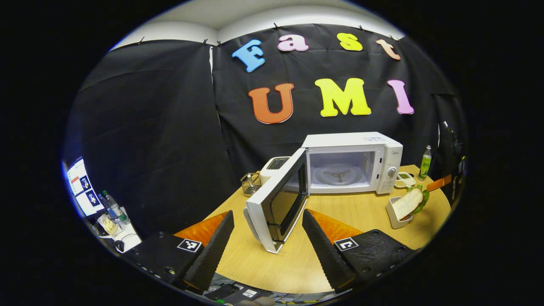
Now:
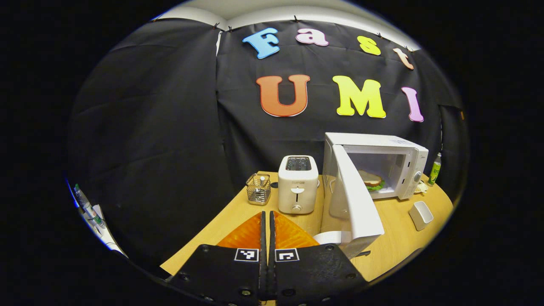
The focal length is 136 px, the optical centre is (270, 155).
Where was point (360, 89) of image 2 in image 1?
[342, 89]
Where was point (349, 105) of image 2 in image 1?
[332, 106]
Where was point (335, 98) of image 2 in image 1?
[319, 101]
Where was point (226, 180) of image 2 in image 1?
[232, 179]
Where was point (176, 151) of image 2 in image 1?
[189, 159]
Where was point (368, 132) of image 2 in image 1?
[351, 130]
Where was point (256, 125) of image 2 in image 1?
[252, 132]
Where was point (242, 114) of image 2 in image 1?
[240, 124]
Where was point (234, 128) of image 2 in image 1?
[234, 136]
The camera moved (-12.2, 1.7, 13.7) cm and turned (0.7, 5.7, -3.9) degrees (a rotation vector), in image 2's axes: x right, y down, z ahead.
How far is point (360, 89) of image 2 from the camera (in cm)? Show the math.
Same point in image 1: (342, 89)
Lens distortion: too large to triangulate
Estimated depth ≈ 61.4 cm
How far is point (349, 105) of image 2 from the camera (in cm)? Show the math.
Same point in image 1: (332, 106)
Lens distortion: too large to triangulate
Estimated depth ≈ 66.2 cm
